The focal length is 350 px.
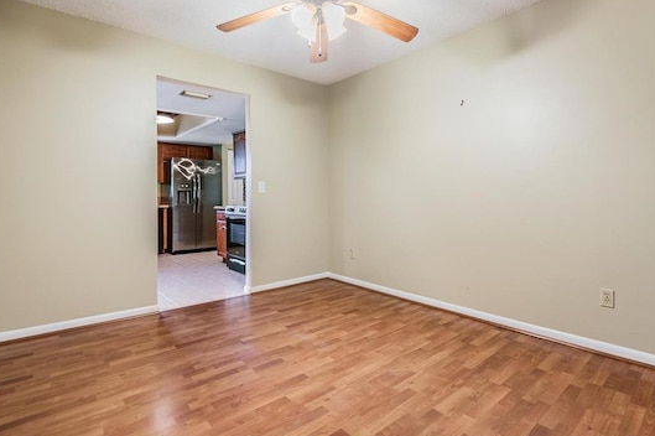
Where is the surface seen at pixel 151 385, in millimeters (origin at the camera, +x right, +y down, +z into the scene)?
(-960, 917, 2005)

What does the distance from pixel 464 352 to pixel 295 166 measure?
269cm

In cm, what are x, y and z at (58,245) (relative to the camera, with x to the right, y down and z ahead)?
(-205, 21, 278)

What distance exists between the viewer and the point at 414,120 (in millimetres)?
3378

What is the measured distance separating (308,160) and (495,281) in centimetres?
247

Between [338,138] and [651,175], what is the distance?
118 inches

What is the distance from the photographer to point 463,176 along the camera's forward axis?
118 inches

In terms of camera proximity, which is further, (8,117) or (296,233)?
(296,233)

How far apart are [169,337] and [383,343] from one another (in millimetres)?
1576

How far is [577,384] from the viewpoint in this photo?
75.0 inches

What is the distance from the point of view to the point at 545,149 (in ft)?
8.11

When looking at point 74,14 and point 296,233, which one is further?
point 296,233

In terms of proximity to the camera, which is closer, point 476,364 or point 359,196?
point 476,364

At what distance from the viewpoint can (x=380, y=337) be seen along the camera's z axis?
261cm

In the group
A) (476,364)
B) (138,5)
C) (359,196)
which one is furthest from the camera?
(359,196)

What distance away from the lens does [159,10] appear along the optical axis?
8.56 feet

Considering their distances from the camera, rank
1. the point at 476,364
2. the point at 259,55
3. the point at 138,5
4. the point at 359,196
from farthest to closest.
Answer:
the point at 359,196 > the point at 259,55 > the point at 138,5 > the point at 476,364

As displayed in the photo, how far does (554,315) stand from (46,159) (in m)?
3.94

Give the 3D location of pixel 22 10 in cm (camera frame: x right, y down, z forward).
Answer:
(-221, -151, 257)

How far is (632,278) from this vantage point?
2.13 m

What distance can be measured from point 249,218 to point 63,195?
1603 mm

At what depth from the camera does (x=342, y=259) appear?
4.31 meters

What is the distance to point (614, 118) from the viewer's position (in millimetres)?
2140
